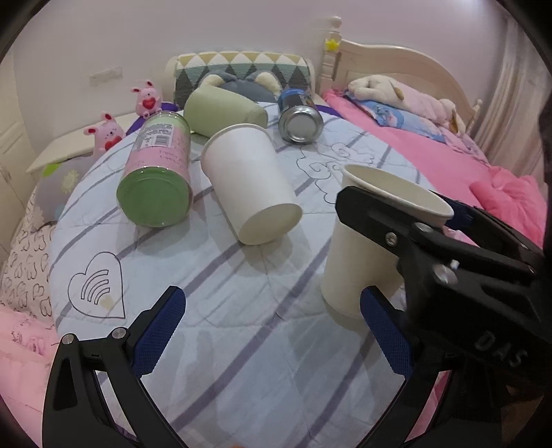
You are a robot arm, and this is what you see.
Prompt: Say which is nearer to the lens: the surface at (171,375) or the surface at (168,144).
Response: The surface at (171,375)

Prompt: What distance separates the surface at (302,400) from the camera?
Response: 9.8 cm

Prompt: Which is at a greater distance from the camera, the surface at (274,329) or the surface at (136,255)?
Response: The surface at (136,255)

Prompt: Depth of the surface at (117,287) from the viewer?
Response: 12.9 cm

